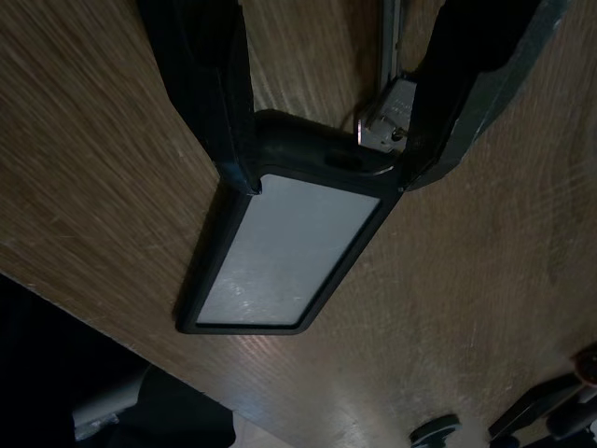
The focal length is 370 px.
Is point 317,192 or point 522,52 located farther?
point 317,192

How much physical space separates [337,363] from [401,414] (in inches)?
7.17

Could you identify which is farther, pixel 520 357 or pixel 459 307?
pixel 520 357

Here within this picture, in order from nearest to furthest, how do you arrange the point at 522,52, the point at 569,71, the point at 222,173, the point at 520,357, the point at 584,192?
the point at 522,52, the point at 222,173, the point at 569,71, the point at 584,192, the point at 520,357

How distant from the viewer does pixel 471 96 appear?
0.224 ft

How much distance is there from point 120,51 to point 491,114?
0.285 ft

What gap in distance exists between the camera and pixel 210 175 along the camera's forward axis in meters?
0.123

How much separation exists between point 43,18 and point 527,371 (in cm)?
47.9

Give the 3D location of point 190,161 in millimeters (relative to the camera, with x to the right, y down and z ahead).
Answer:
(-35, -21, 118)

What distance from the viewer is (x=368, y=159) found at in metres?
0.130

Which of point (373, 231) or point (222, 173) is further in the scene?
point (373, 231)

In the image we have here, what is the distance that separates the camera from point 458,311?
24.6cm

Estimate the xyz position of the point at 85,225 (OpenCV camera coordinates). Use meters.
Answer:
(-0.072, -0.001, 0.123)

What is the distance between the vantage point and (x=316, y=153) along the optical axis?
121 mm

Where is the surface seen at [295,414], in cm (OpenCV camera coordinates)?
(-0.3, 14.9, 29.4)

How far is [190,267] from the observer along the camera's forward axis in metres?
0.149

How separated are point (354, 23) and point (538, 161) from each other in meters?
0.116

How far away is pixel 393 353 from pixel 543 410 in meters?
0.378

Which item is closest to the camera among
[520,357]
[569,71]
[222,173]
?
[222,173]

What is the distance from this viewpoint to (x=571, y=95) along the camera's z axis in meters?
0.145

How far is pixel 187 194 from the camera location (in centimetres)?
12.5

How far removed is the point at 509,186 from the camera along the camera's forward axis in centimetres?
17.2

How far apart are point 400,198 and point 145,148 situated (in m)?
0.102
